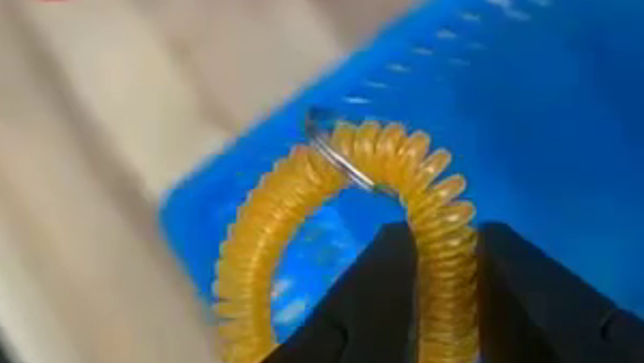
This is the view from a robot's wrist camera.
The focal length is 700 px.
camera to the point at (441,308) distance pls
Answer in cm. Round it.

10 cm

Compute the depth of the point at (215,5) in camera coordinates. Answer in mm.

228 mm

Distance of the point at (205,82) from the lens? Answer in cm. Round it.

24 cm

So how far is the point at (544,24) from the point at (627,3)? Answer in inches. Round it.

1 in

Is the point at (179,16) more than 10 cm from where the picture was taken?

yes

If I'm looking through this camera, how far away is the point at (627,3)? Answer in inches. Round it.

7 in

